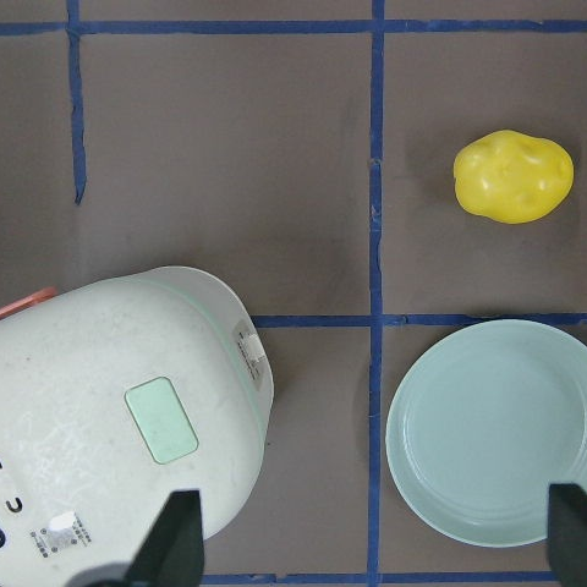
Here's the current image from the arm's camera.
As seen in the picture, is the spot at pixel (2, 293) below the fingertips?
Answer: no
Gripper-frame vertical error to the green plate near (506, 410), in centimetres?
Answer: down 7.6
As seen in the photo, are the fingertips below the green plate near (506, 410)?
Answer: yes
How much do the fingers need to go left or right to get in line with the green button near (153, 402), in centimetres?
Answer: left 10.7
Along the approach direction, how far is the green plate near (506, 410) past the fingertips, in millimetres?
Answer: 331
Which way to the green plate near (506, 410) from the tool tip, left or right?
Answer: right
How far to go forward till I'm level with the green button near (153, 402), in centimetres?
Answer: 14.3
